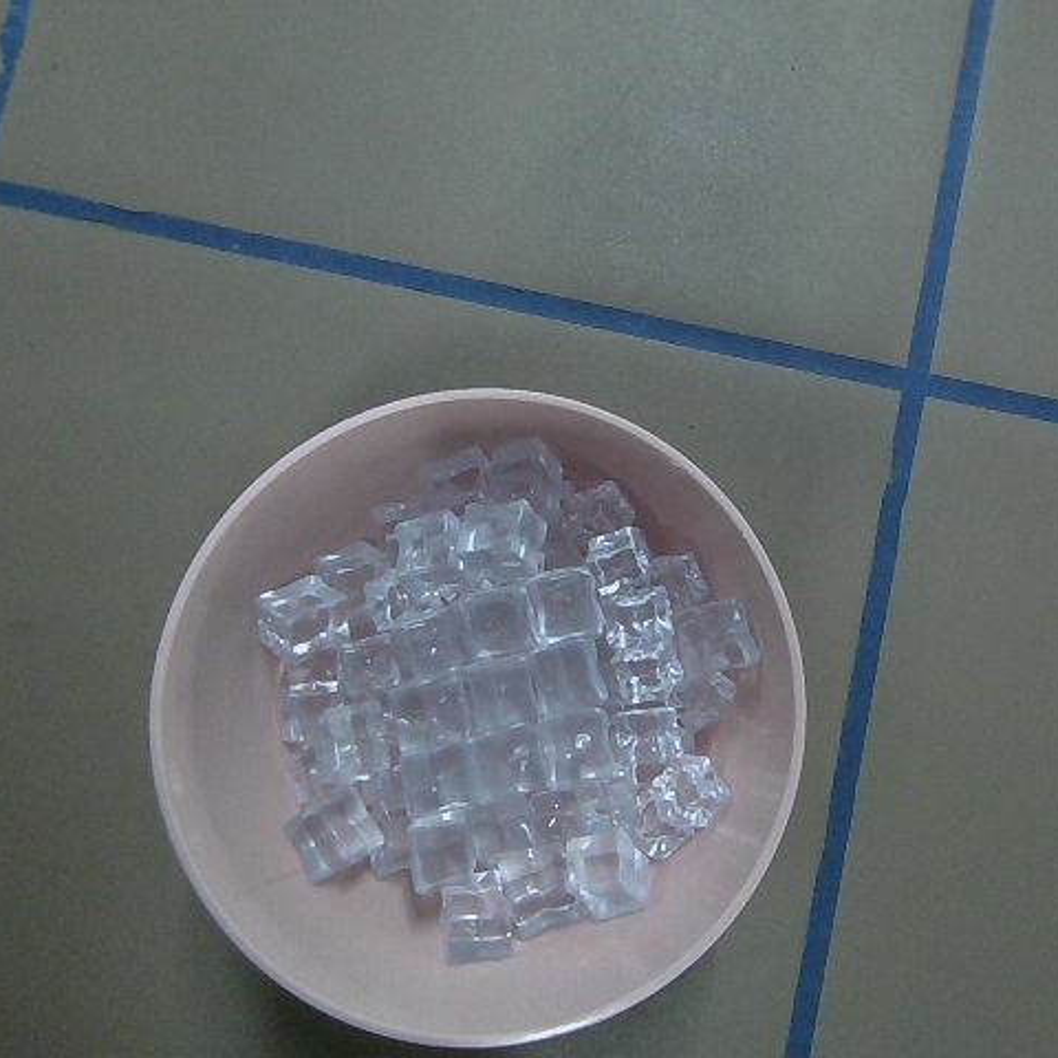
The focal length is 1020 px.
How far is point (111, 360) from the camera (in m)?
0.417
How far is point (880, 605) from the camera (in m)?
0.423
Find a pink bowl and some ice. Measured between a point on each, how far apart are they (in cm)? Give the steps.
Pink bowl: pixel (351, 946), depth: about 33.9 cm
Ice: pixel (611, 880), depth: about 35.8 cm
Offset across the image: about 8.7 cm
Depth offset = 35.8 - 33.9 = 1.9 cm
Distance = sqrt(offset across the image^2 + depth offset^2) = sqrt(8.7^2 + 1.9^2) = 8.9 cm
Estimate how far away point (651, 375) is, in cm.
42.7
